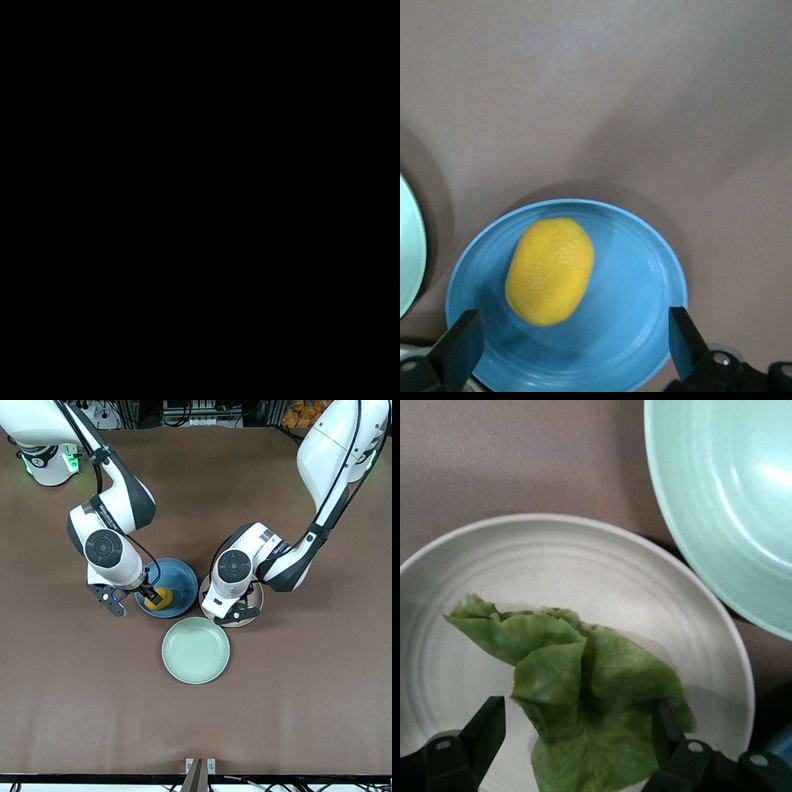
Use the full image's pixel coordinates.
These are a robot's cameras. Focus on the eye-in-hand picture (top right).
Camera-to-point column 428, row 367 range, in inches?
~4.0 in.
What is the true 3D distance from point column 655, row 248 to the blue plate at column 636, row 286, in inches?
~1.6 in.
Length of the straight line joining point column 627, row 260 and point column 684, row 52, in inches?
~6.6 in.
